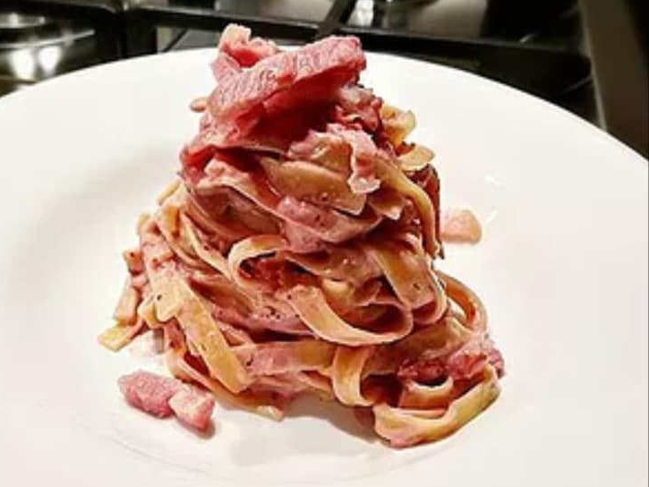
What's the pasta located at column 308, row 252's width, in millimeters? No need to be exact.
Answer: 130
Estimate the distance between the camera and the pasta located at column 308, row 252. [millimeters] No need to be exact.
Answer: 546
